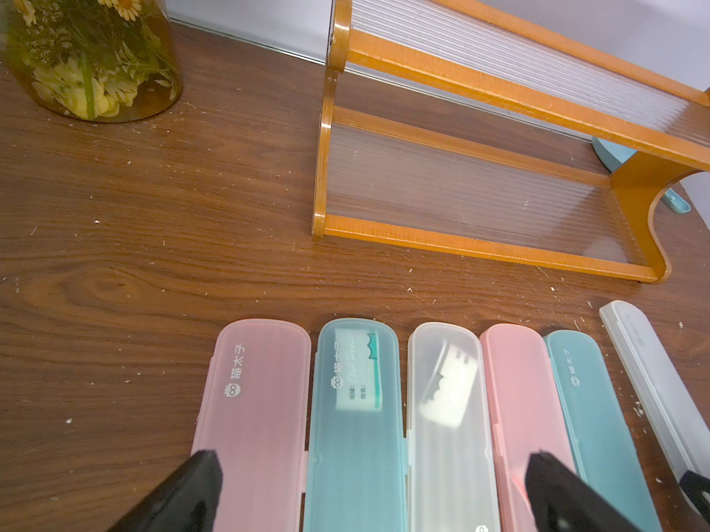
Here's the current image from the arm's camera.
The distance between the lens and the spot at pixel x=170, y=92 is 37 centimeters.
The distance separating the spot at pixel x=317, y=498 and the spot at pixel x=170, y=92 is roughly 41 centimeters.
From where the picture was taken, the spot at pixel x=182, y=54 is about 43 centimeters away.
